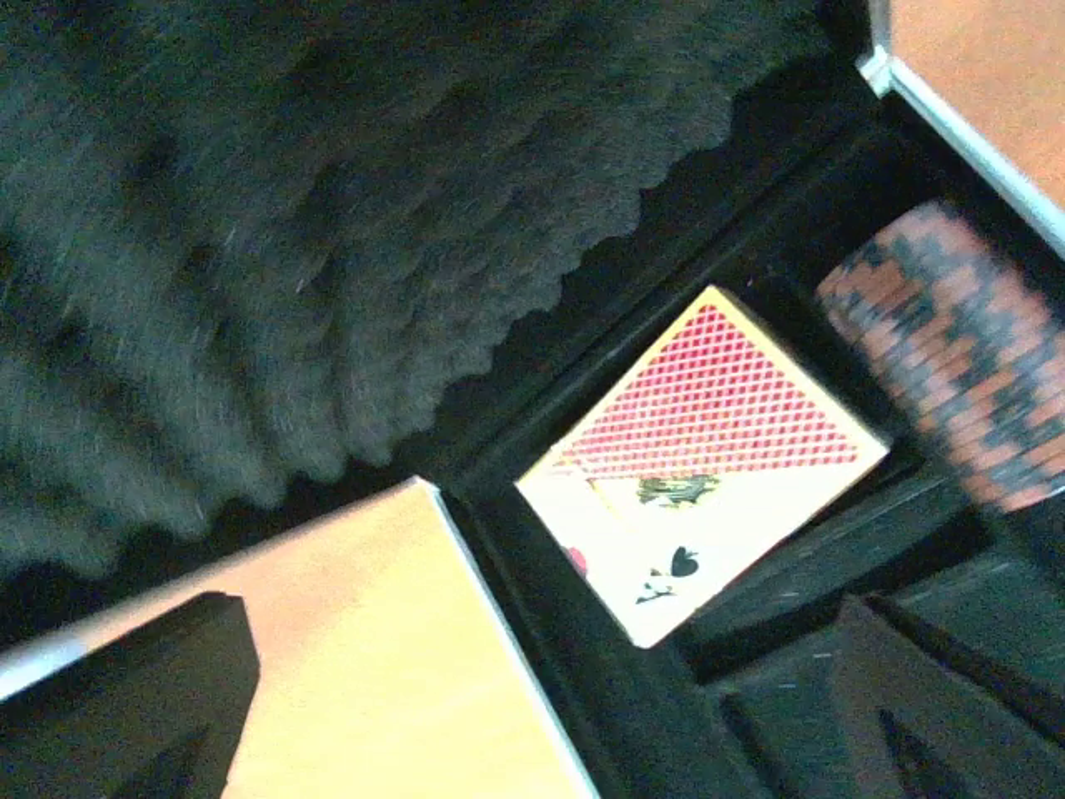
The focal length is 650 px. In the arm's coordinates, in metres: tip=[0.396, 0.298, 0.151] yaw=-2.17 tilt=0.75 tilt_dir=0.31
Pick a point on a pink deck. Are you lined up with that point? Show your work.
Pink deck: pixel (716, 466)
Spot straight below the gripper: (765, 519)
Offset right in the image ≈ -0.013 m
Offset up in the image ≈ 0.014 m
Image right, in the arm's axes = (cos(yaw), sin(yaw)) = (cos(-2.17), sin(-2.17)) = (-0.564, -0.826)
Image up, in the arm's axes = (-sin(yaw), cos(yaw)) = (0.826, -0.564)
Move = offset right · image right + offset up · image up = -0.013 · (-0.564, -0.826) + 0.014 · (0.826, -0.564) = (0.019, 0.003) m
Goal = tip + move = (0.396, 0.298) + (0.019, 0.003) = (0.415, 0.301) m
Length of the move = √(0.019² + 0.003²) = 0.019 m
Lined up (within 0.02 m)? 0.019 < 0.02, so yes
